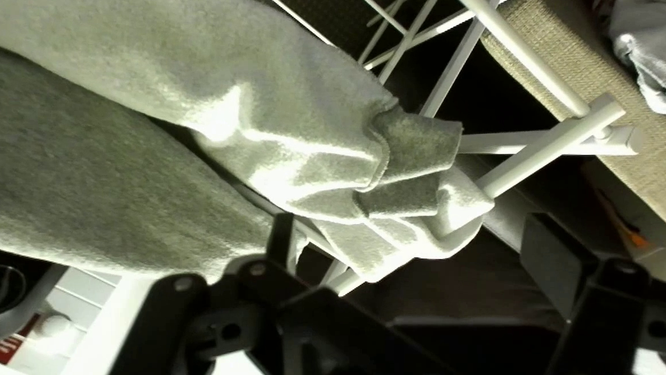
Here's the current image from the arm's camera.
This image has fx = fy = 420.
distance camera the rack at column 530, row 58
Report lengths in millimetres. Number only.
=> 250
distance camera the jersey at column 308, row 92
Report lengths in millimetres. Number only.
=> 255
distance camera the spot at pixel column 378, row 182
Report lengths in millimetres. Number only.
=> 267
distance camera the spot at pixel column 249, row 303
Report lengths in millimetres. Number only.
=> 109
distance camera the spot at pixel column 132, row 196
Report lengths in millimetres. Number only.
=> 271
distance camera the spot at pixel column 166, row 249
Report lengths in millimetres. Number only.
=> 282
